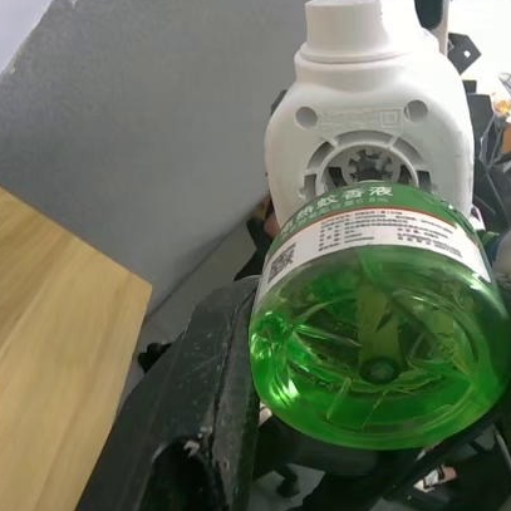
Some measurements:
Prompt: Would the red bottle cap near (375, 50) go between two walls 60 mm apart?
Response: Red bottle cap not visible

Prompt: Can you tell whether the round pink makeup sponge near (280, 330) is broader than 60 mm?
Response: No round pink makeup sponge visible

